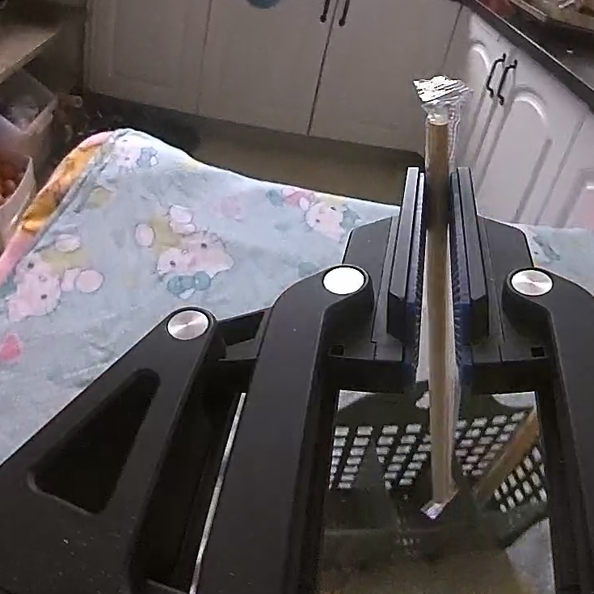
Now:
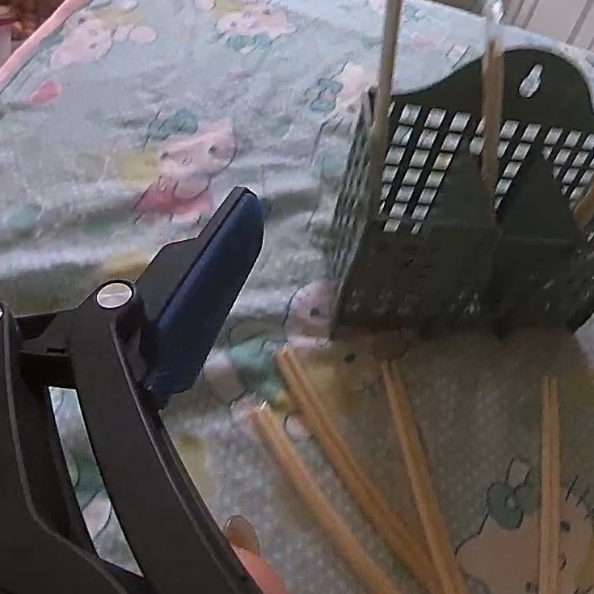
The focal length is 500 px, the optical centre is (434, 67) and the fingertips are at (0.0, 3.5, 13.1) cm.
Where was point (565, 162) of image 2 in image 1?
[470, 444]
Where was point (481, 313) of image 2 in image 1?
[409, 553]
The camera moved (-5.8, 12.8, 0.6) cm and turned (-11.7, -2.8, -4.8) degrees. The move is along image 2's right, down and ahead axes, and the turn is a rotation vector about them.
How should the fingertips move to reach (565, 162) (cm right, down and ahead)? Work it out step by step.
Match in image 1: (470, 444)
Lens distortion: too large to triangulate
Depth ~ 30.4 cm
Right of the camera ~ 8.2 cm
Down from the camera ~ 6.0 cm
From the fingertips = (right, down, depth) - fingertips = (8.2, 6.0, 30.4) - (0.0, 3.5, 13.1) = (8.2, 2.5, 17.3) cm
Between the fingers? no
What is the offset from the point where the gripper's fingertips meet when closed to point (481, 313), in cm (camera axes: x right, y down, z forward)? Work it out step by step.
Match in image 1: (409, 553)
Lens distortion: too large to triangulate
Depth ~ 27.1 cm
Right of the camera ~ 2.8 cm
Down from the camera ~ 14.7 cm
From the fingertips = (right, down, depth) - fingertips = (2.8, 14.7, 27.1) - (0.0, 3.5, 13.1) = (2.8, 11.2, 14.0) cm
Between the fingers? no
